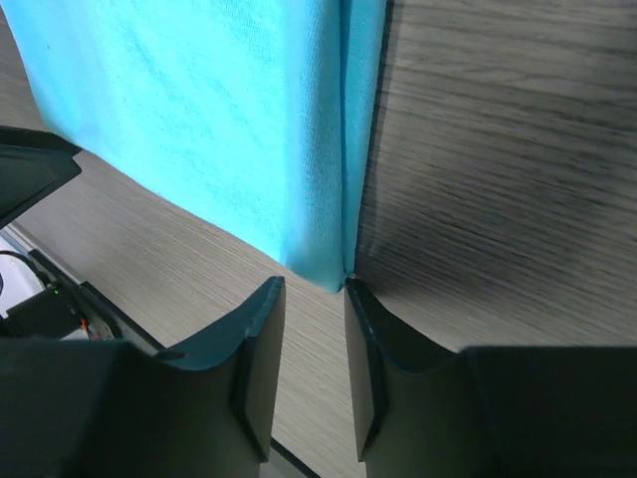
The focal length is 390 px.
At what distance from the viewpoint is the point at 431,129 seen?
102mm

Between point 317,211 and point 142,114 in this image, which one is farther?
point 142,114

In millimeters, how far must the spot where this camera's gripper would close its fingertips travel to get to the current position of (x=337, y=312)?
25

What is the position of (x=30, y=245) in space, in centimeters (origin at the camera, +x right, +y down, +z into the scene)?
(-39.1, 0.9, 52.1)

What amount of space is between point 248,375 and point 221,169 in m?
0.10

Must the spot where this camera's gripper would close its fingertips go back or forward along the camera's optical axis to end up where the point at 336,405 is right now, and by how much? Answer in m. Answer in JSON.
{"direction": "forward", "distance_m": 0.060}

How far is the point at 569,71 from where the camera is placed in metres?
0.08

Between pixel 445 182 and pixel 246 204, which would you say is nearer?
pixel 445 182

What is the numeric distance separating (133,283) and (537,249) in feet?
1.02

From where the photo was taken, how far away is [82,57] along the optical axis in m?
0.17

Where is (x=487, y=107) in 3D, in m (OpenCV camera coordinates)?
(0.039, -0.031, 0.091)

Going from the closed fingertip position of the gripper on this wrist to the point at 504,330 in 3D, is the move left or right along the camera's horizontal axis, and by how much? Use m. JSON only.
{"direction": "right", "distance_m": 0.059}

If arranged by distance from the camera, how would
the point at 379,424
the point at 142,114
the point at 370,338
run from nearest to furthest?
1. the point at 379,424
2. the point at 370,338
3. the point at 142,114

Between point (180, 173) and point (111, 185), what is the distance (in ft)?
0.37

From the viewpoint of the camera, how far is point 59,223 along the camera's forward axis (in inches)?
14.91

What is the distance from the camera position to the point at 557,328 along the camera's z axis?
107 millimetres

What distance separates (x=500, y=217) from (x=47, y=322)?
19.93 inches

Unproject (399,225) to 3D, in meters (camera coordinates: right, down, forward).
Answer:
(0.025, -0.004, 0.124)

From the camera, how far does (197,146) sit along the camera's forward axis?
0.15 metres

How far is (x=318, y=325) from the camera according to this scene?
0.595 ft

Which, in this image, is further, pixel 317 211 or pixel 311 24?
pixel 317 211

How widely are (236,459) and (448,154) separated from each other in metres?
0.09

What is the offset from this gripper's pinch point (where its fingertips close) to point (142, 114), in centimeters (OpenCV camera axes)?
(-7.3, -7.1, 1.5)

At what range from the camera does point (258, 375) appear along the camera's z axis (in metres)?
0.08

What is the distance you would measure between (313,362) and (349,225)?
0.10 meters

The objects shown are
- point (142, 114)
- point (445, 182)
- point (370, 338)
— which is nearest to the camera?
point (370, 338)

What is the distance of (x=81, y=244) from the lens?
0.37m
